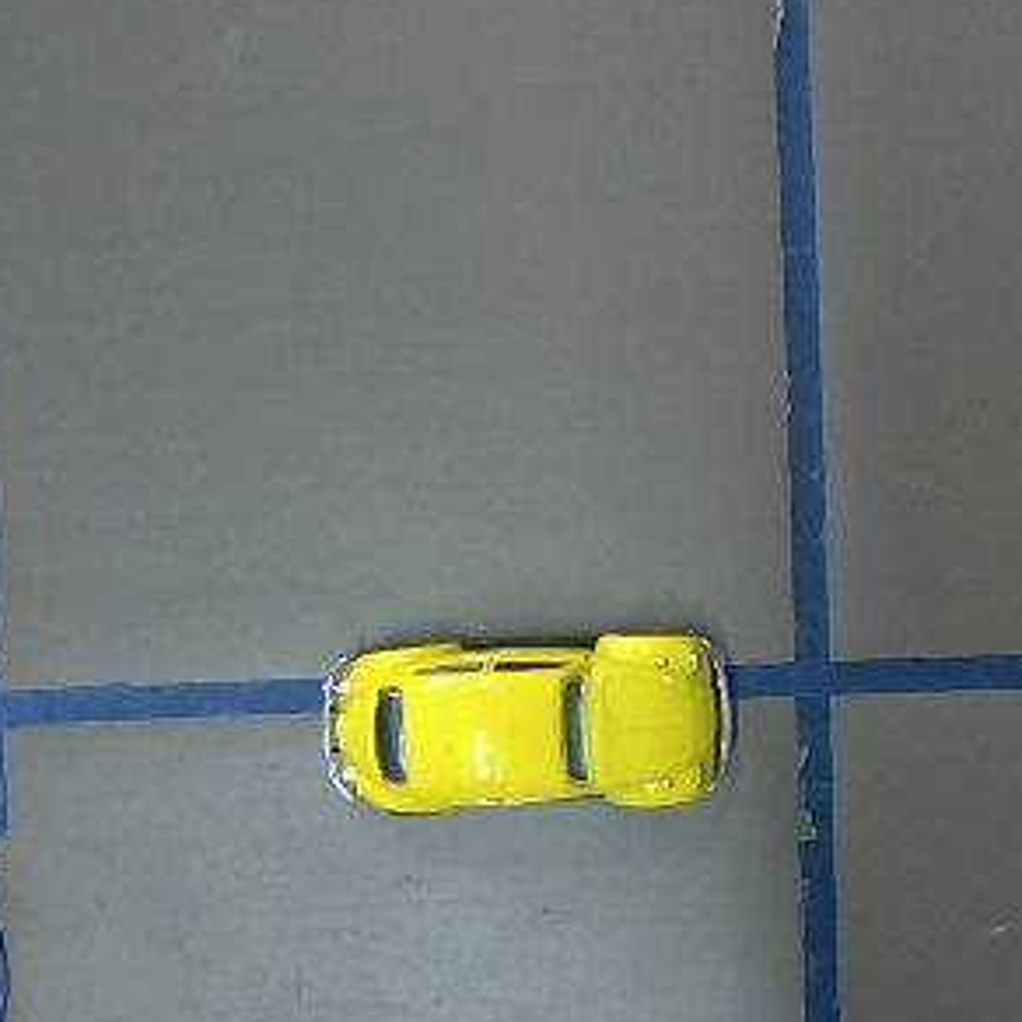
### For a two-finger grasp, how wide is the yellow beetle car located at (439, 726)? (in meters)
0.042 m.

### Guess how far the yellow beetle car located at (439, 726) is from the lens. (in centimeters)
44.1 cm.

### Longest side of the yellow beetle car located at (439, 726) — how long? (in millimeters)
115 mm.

